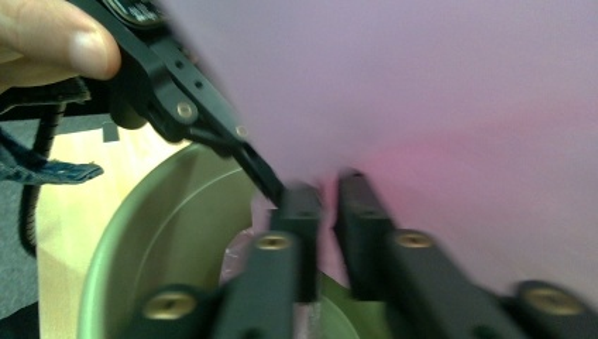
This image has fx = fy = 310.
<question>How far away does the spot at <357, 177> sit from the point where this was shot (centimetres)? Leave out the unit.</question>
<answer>10.4</answer>
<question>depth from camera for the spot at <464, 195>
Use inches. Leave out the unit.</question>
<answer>3.9</answer>
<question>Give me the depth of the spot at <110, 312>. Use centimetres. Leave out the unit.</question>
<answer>11.6</answer>
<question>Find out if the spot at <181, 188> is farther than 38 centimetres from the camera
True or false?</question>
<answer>false</answer>
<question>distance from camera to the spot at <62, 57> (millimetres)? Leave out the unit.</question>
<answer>99</answer>
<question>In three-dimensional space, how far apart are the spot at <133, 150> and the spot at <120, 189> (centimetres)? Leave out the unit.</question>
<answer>7.7</answer>
